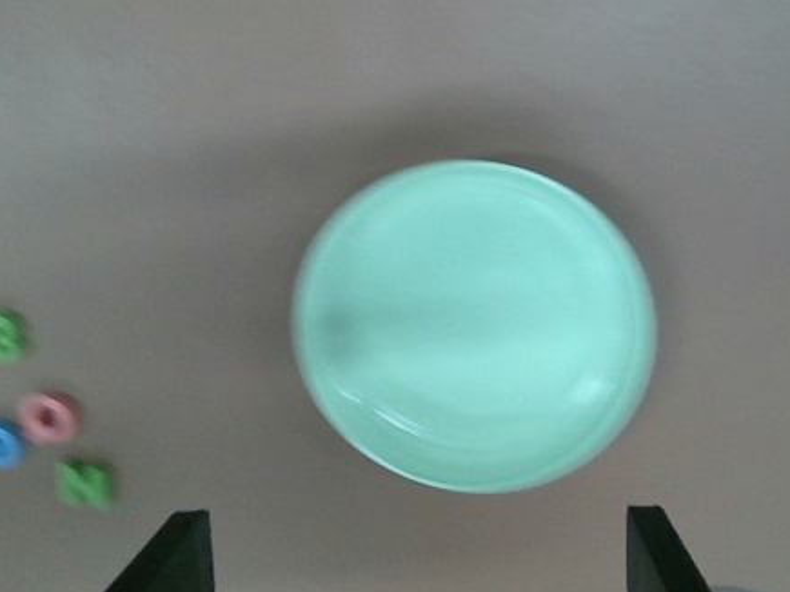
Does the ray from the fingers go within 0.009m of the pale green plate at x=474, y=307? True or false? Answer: False
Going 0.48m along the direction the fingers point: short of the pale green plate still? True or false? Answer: False
